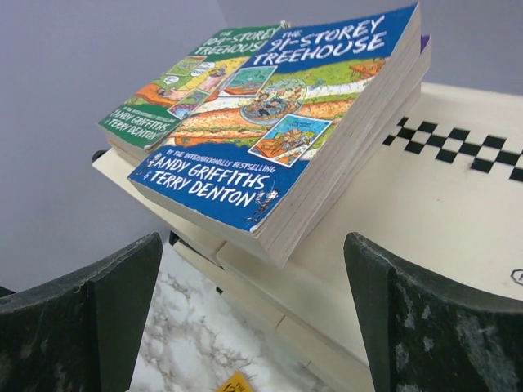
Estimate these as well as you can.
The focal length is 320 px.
If the gripper pulled the green book sideways toward itself, which way would the green book slide, left or right, from the camera's view?
Answer:
Right.
Filling the blank in 'the checkered strip is to the ___ of the green book', which word makes it true, left or right?
Answer:
Right.
